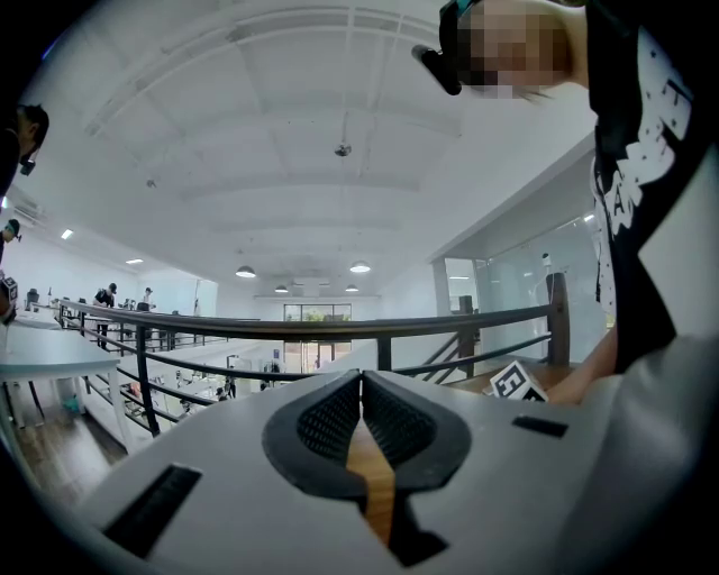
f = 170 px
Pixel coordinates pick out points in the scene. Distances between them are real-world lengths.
The distance of the spot at pixel (463, 225) from the spot at pixel (433, 355) is about 210cm.
distance from the spot at pixel (425, 251) to the spot at pixel (208, 345) is roughly 724cm
Comparing how far the spot at pixel (425, 251) and the spot at pixel (433, 355) are from the camera, the nearer is the spot at pixel (433, 355).
